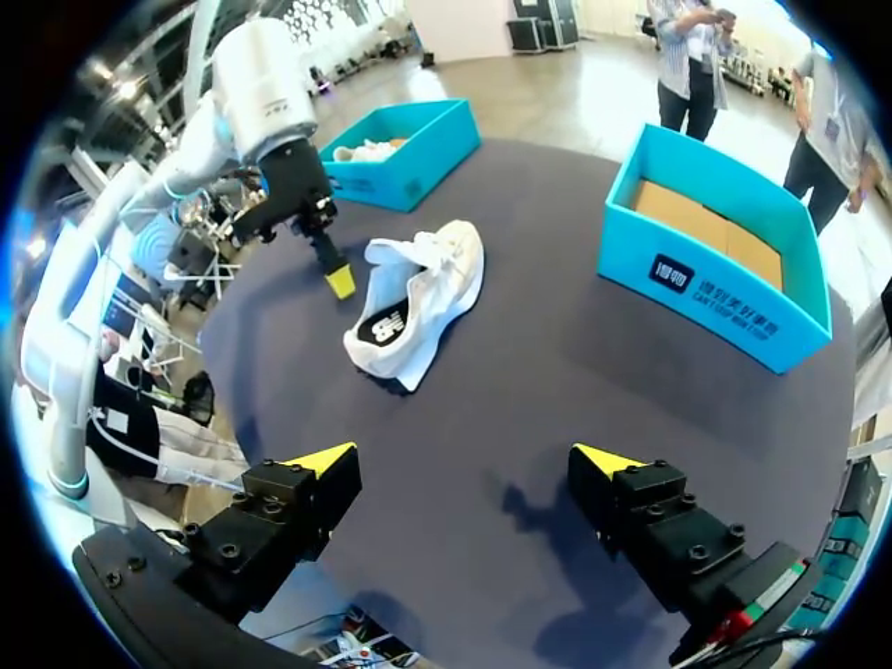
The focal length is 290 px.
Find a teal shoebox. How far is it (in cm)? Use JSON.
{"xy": [441, 133], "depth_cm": 52.7}
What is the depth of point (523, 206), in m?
0.507
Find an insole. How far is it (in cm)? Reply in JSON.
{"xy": [382, 328], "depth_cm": 38.3}
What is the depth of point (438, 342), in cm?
43.9
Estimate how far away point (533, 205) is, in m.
0.502
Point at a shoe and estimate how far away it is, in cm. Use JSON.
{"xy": [425, 279], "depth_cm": 36.4}
